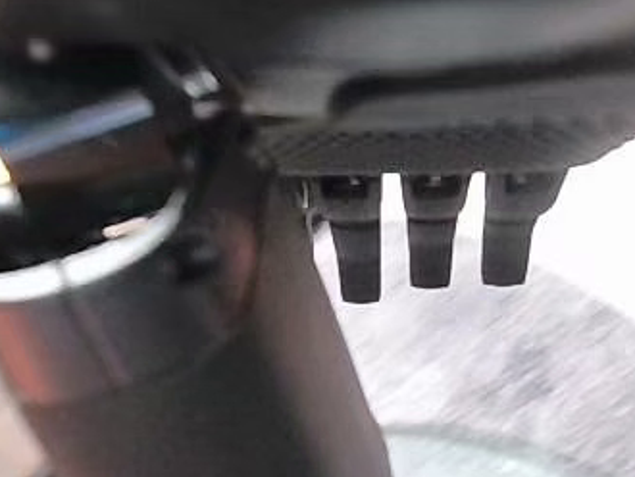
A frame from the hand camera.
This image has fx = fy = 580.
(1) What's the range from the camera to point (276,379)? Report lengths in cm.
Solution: Roughly 5.5cm from the viewpoint.
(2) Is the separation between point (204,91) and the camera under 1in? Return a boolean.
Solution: False
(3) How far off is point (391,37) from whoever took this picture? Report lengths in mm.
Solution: 48mm, roughly.
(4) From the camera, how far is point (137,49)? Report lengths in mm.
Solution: 51mm from the camera.
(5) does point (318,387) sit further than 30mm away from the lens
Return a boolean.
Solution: True
